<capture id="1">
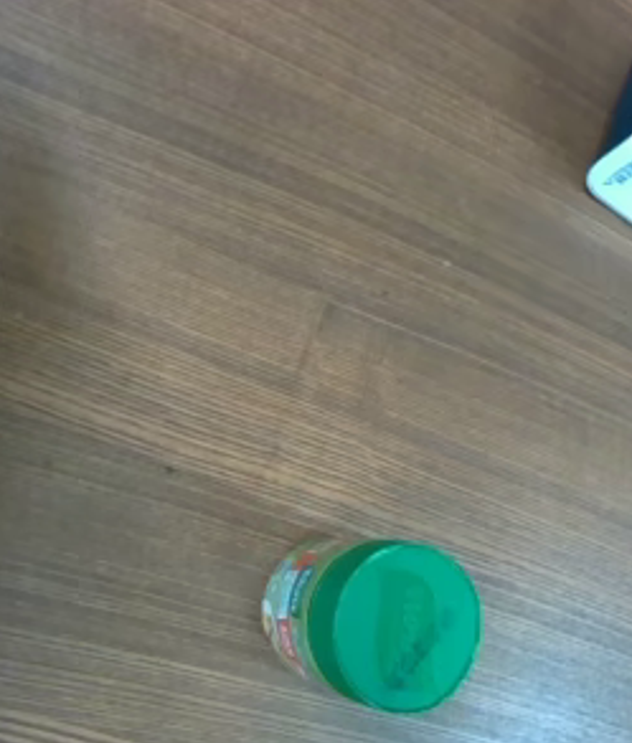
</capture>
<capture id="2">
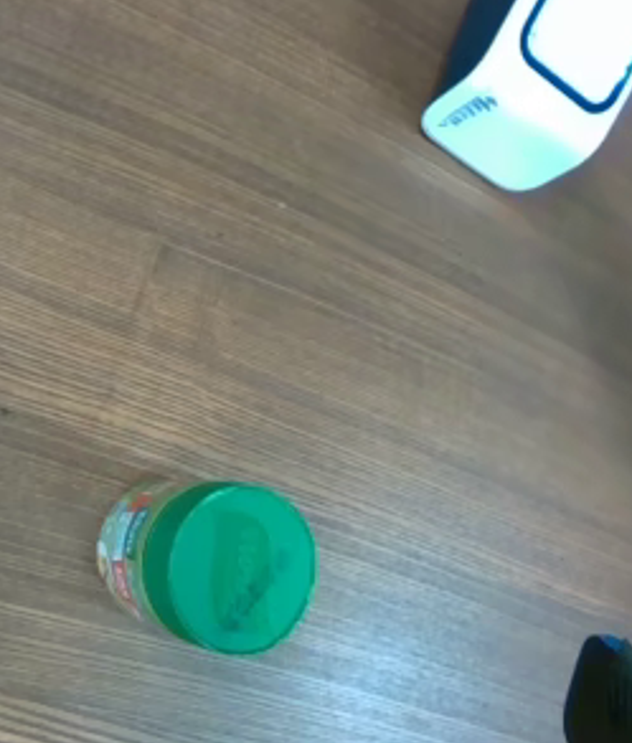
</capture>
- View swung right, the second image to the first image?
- No
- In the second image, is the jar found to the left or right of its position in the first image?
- Left
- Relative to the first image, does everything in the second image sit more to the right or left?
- Left
